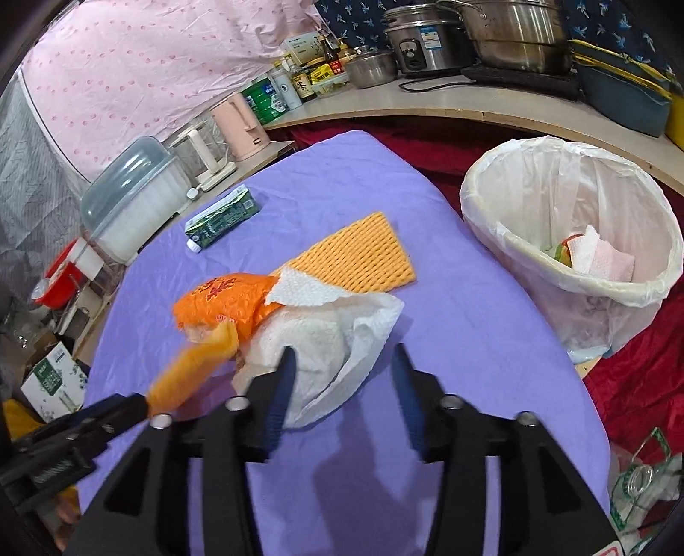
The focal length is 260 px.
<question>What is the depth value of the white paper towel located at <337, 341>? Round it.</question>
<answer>Approx. 17cm.</answer>
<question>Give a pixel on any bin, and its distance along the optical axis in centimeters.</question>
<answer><555, 273>, 14cm</answer>
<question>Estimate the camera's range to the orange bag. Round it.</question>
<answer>Approx. 20cm.</answer>
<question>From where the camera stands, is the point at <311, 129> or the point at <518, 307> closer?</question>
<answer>The point at <518, 307>.</answer>
